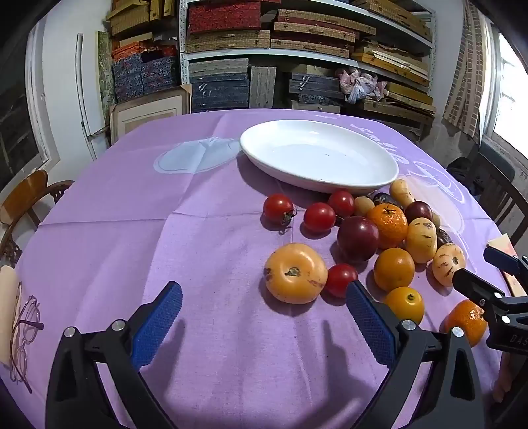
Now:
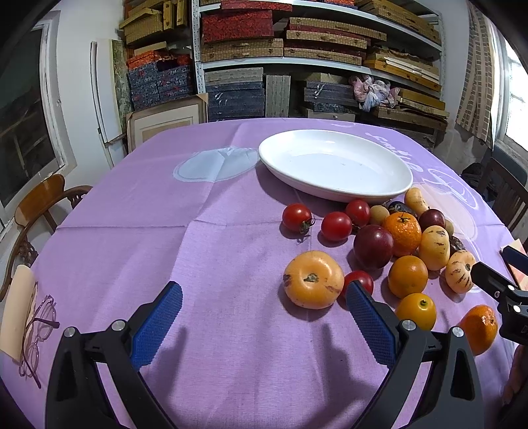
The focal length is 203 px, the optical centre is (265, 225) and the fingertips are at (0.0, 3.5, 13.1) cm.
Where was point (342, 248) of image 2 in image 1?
[325, 240]
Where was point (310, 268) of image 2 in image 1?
[291, 261]
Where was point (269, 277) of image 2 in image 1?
[250, 271]
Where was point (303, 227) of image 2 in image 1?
[284, 219]
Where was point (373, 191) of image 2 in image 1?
[358, 182]
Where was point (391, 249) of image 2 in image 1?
[376, 242]
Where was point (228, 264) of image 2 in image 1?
[208, 258]
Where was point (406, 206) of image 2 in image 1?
[391, 198]
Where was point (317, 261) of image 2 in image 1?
[299, 254]
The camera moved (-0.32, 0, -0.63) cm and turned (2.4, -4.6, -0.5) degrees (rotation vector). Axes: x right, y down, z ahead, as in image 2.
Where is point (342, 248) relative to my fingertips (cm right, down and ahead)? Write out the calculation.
In image 1: (325, 240)
Lens distortion: small
Corrected for the turn = (325, 240) rotated by (-2.4, 4.6, 0.5) degrees = (343, 250)
Disparity in y = 250 - 248 = 2 px, too small to triangulate
Depth ~ 19.4 cm
Right of the camera ~ 7.7 cm
Down from the camera ~ 2.4 cm
Offset = (right, down, depth) - fingertips = (7.7, 2.4, 19.4) - (0.0, 3.5, 13.1) = (7.7, -1.1, 6.3) cm
Would the fingertips close on that exact spot? no
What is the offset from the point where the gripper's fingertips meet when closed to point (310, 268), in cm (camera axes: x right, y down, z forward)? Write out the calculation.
In image 1: (291, 261)
Lens distortion: small
Corrected for the turn = (291, 261) rotated by (-2.4, 4.6, 0.5) degrees = (308, 271)
Disparity in y = 271 - 268 = 3 px, too small to triangulate
Depth ~ 13.9 cm
Right of the camera ~ 3.2 cm
Down from the camera ~ 3.1 cm
Offset = (right, down, depth) - fingertips = (3.2, 3.1, 13.9) - (0.0, 3.5, 13.1) = (3.2, -0.4, 0.8) cm
Would the fingertips close on that exact spot? maybe
